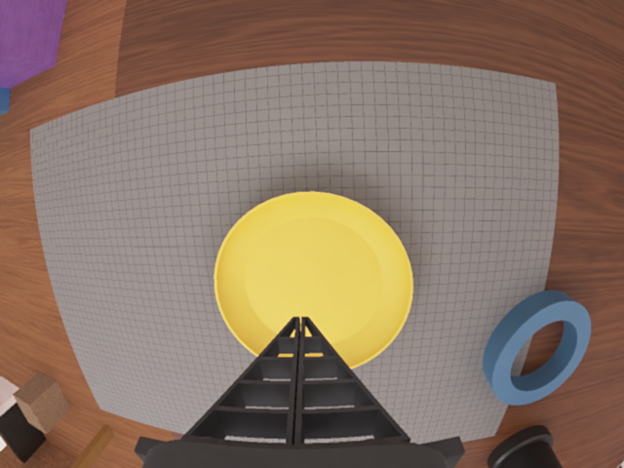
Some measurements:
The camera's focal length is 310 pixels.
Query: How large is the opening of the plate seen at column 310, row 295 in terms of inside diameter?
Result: 136mm
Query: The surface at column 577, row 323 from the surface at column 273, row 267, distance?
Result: 266mm
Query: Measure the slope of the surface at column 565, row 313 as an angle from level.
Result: 0°
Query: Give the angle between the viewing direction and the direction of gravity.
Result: 14°
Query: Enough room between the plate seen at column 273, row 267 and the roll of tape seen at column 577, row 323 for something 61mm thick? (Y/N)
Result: Y
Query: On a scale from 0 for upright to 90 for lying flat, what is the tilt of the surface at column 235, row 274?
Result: 60°
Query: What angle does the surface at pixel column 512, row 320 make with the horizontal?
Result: 90°
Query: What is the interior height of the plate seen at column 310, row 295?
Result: 14mm
